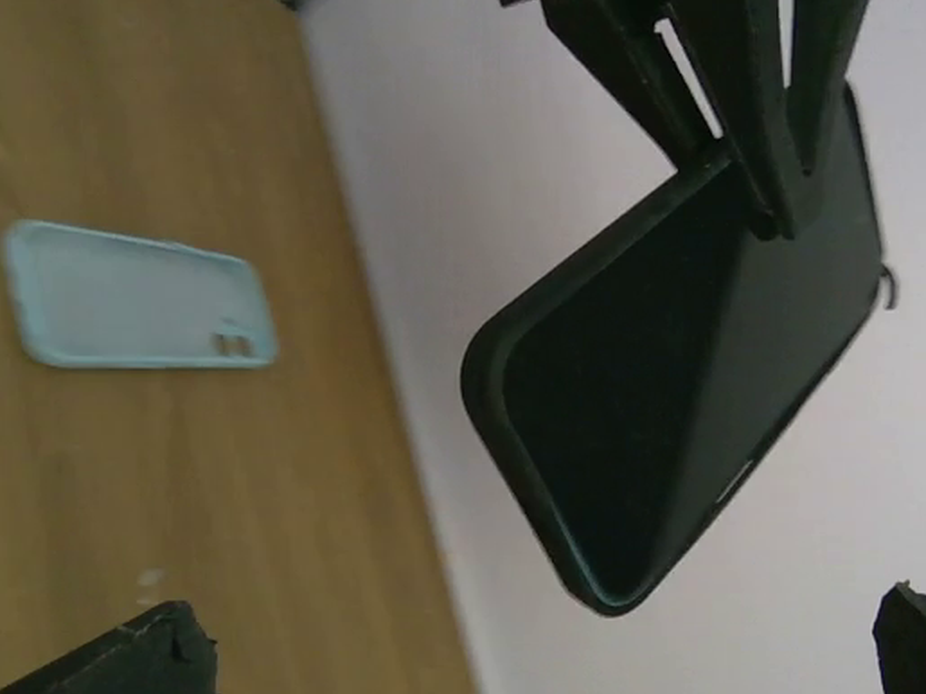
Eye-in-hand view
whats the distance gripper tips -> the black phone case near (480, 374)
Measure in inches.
2.0
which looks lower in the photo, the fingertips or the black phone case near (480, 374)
the fingertips
